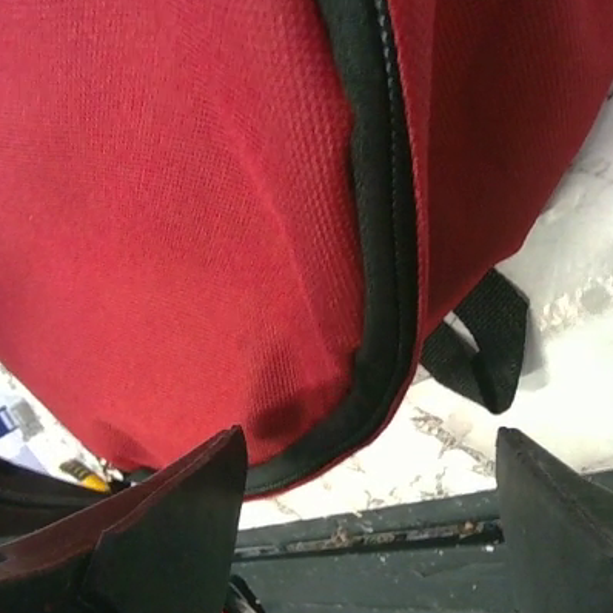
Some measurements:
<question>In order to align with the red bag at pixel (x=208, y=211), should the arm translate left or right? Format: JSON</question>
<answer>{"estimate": "left"}</answer>
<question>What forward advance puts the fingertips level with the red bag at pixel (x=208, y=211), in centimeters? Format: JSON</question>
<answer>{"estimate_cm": 1.5}</answer>
